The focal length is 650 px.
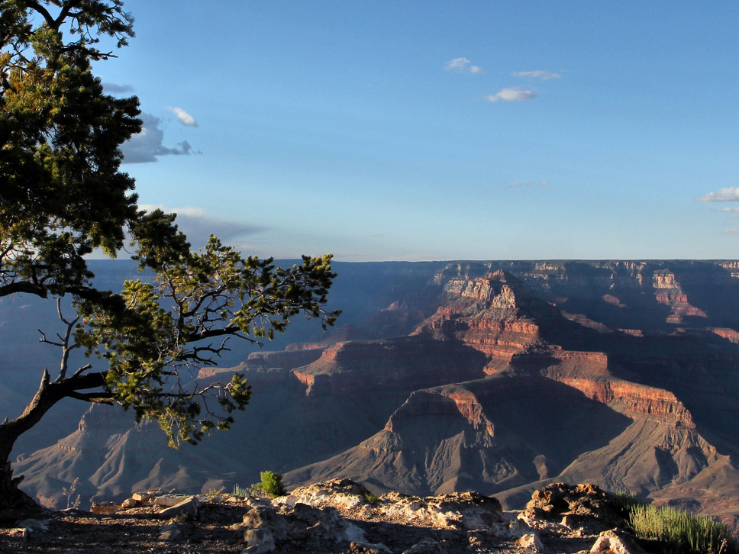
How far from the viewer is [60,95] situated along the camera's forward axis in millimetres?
9932

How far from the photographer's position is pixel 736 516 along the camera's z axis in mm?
71780

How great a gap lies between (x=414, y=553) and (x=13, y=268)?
27.1 feet

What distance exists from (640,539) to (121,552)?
8.50m

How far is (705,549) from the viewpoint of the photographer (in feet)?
34.8

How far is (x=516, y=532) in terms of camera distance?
1154 centimetres

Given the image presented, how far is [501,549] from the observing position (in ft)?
35.3

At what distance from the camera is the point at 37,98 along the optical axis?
9.82 meters

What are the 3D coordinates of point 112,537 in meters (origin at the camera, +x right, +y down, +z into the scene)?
(-4.15, 4.21, 10.10)

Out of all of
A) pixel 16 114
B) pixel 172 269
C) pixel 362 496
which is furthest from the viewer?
pixel 362 496

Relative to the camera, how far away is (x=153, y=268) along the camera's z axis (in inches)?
483

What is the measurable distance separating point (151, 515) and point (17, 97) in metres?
7.87

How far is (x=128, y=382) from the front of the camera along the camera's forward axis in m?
10.7

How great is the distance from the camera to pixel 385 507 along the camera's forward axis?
1337 cm

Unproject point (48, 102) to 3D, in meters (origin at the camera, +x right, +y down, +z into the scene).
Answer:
(-5.14, -2.79, 9.72)

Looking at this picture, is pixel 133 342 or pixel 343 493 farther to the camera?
pixel 343 493

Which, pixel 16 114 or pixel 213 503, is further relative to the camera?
pixel 213 503

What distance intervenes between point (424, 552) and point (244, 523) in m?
3.06

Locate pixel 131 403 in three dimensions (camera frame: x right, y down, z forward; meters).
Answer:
(-4.23, 2.24, 11.08)

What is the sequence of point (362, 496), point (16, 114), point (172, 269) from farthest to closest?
point (362, 496)
point (172, 269)
point (16, 114)

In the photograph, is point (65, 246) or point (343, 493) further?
point (343, 493)

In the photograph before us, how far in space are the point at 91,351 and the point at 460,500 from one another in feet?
25.9

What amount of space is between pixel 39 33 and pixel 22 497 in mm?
8549
